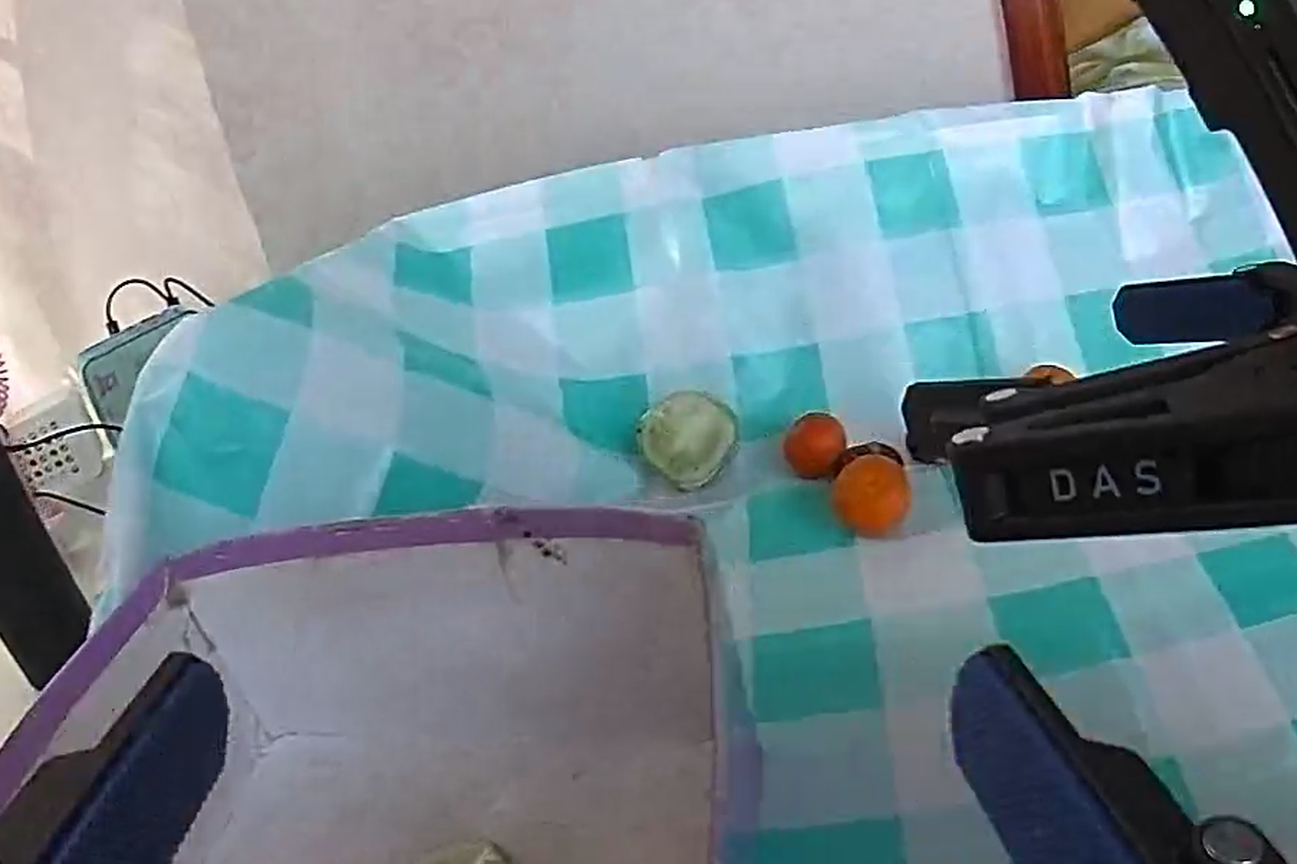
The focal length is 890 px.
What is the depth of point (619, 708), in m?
0.36
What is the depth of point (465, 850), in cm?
29.1
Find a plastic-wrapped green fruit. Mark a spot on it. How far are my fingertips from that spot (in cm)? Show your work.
Where the fingertips would meet: at (590, 643), depth ≈ 13.1 cm
Plastic-wrapped green fruit: at (686, 430), depth ≈ 52.6 cm
Forward = object depth − fingertip depth = 52.6 − 13.1 = 39.5 cm
Right of the fingertips ≈ 5.6 cm
Down from the fingertips ≈ -2.4 cm
Distance = √(forward² + right² + down²) = √(39.5² + 5.6² + (-2.4)²) = 40.0 cm
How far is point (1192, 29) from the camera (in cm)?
11.1
